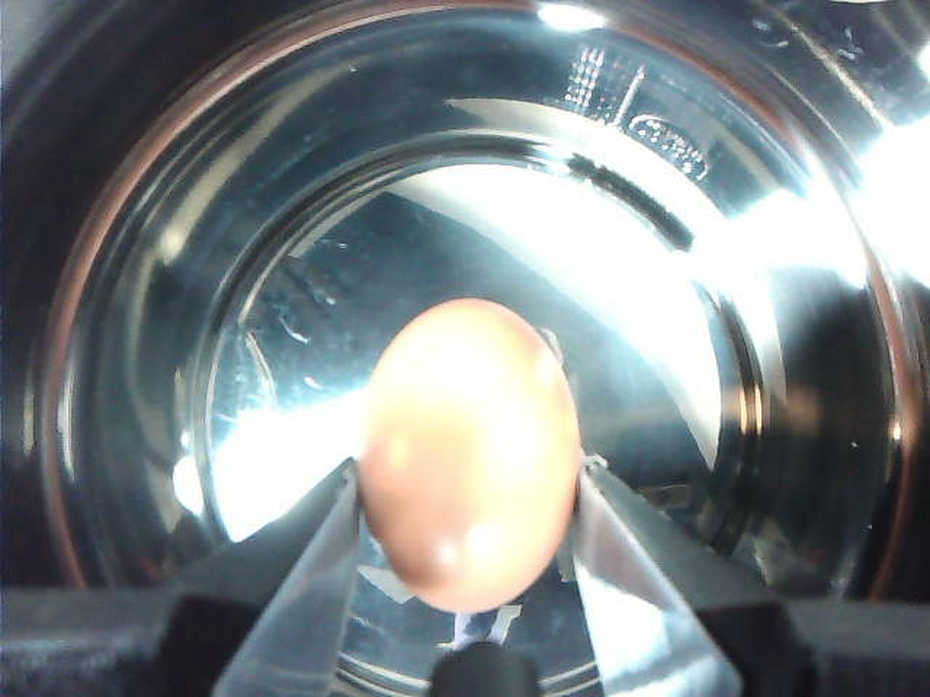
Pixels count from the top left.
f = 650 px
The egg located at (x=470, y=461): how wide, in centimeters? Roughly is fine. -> 4 centimeters
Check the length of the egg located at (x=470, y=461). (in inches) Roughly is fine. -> 2 inches
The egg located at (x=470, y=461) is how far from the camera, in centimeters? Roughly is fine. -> 11 centimeters
